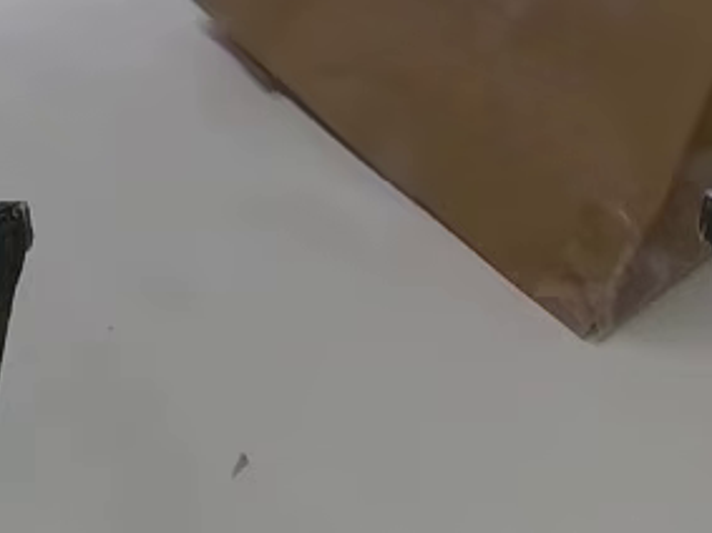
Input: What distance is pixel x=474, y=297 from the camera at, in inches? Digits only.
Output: 11.7
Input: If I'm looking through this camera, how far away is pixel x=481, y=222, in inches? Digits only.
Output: 12.0
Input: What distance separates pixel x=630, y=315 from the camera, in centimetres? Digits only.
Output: 29.7
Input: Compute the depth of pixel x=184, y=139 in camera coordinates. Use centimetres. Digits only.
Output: 33.6
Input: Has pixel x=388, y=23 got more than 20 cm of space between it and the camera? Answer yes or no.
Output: yes
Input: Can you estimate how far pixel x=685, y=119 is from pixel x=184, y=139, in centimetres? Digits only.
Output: 16.4
